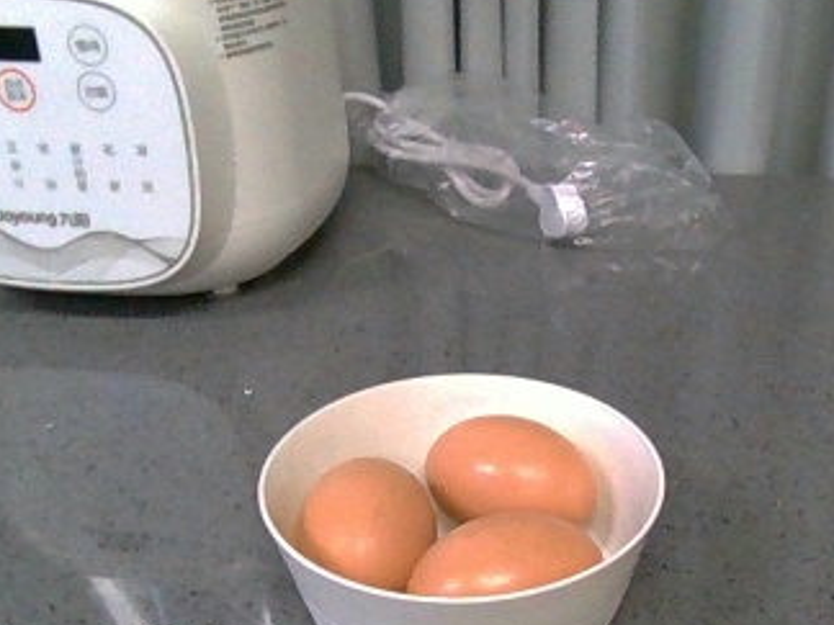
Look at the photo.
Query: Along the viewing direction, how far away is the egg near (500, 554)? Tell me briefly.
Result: Seen from the camera, the egg near (500, 554) lies at a depth of 27.6 centimetres.
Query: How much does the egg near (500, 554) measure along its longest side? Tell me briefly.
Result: The estimated length of the egg near (500, 554) is 5.0 centimetres.
